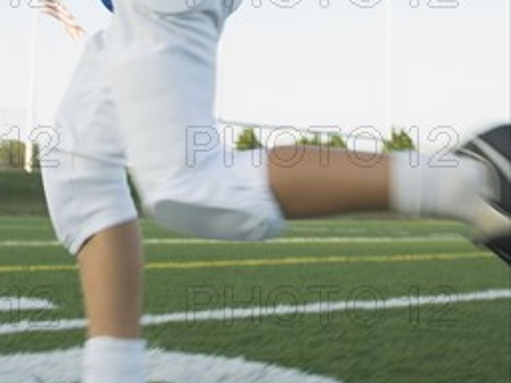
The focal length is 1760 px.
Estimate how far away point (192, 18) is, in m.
2.514
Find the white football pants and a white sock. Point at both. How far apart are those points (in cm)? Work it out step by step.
White football pants: at (158, 96), depth ≈ 245.4 cm
White sock: at (446, 190), depth ≈ 235.4 cm
Gap across the image ≈ 40.3 cm
Depth gap = 245.4 - 235.4 = 10.0 cm
Total distance = sqrt(gap across the image^2 + depth gap^2) = sqrt(40.3^2 + 10.0^2) = 41.5 cm
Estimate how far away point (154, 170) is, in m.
2.440
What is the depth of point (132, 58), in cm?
248.1
